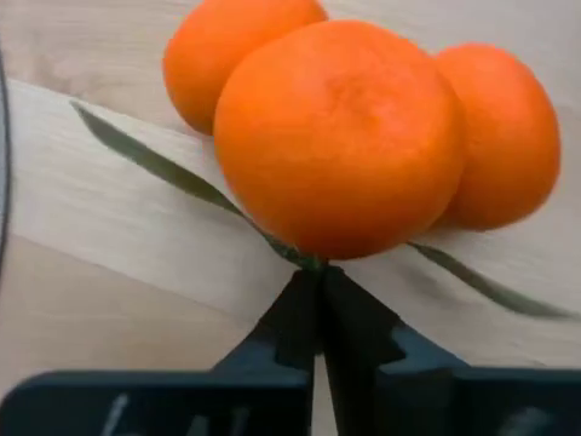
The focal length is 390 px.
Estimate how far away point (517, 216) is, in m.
0.092
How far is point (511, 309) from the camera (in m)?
0.112
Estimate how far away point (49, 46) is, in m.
0.127
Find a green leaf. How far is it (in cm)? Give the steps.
Location: (114, 138)
Edge pixels: (81, 118), (241, 214)
Apparent span = √((241 − 81)² + (214 − 118)²) = 187 px
Physical span ≈ 6.0 cm
Depth = focal length × physical span / apparent span = 390 × 6.0 / 187 = 12.5 cm
